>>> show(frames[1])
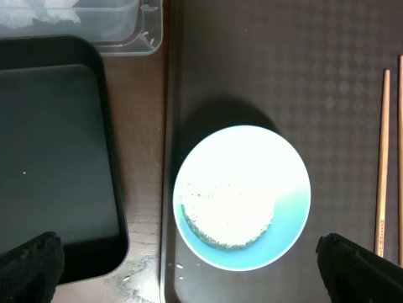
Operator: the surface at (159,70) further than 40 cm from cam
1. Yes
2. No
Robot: 2
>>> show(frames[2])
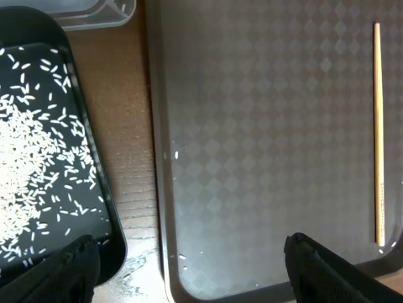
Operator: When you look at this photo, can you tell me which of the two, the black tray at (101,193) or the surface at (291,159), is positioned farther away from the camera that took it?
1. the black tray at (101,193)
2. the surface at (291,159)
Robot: 2
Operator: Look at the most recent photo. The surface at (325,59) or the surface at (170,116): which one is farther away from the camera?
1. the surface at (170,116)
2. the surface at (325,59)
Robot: 2
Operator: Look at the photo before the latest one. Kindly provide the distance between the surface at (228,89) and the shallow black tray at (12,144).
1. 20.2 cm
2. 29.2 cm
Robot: 1
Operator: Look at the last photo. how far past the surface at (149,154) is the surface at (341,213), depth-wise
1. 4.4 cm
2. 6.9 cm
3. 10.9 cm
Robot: 2
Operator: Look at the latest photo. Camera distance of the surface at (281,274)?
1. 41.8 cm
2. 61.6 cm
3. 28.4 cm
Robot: 3
